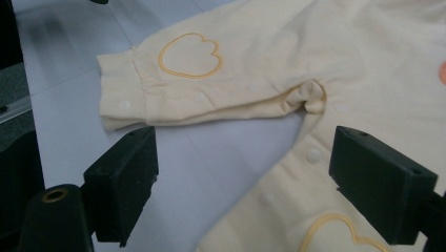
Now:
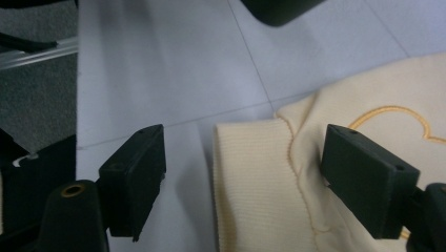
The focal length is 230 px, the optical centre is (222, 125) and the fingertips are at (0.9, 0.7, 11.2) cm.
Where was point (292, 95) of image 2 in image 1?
[143, 38]
